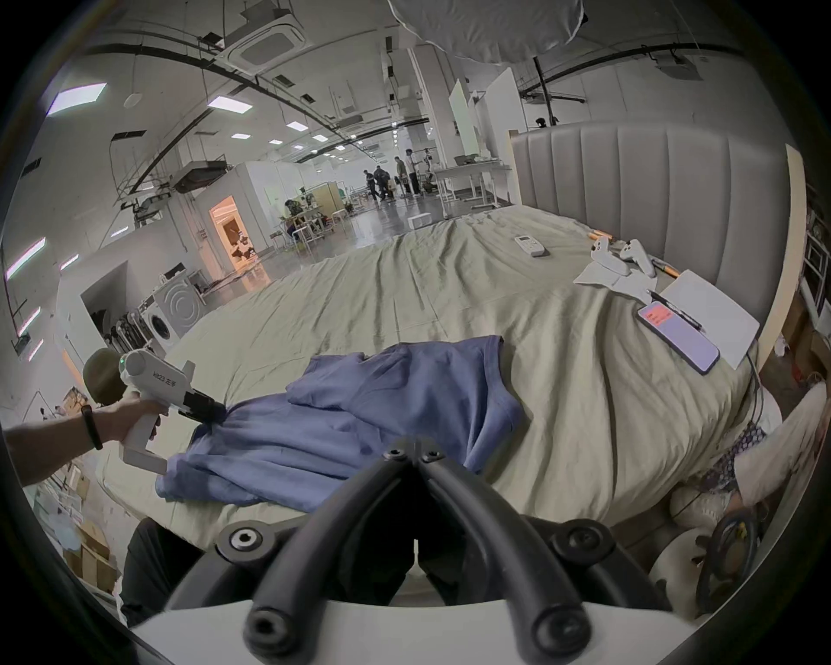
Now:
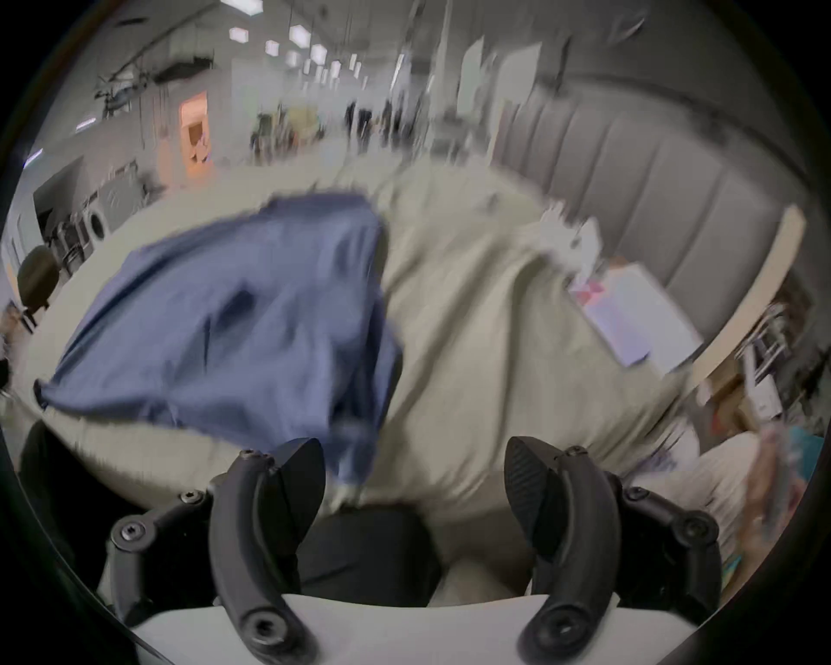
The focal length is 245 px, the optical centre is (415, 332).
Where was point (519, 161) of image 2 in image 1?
[550, 198]
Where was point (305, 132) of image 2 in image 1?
[335, 210]
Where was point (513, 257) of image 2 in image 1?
[585, 307]
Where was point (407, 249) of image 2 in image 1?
[498, 326]
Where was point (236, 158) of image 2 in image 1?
[279, 245]
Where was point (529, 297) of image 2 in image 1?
[609, 343]
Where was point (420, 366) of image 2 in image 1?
[545, 437]
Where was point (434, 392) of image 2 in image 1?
[559, 452]
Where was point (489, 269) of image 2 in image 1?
[570, 326]
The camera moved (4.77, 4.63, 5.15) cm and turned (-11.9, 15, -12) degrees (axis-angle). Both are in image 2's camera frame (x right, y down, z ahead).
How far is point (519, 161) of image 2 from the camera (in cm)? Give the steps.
Same point in image 1: (550, 198)
Lens distortion: too large to triangulate
Depth: about 73.8 cm
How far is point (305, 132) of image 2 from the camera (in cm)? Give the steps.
Same point in image 1: (335, 210)
Lens distortion: too large to triangulate
Depth: about 451.0 cm
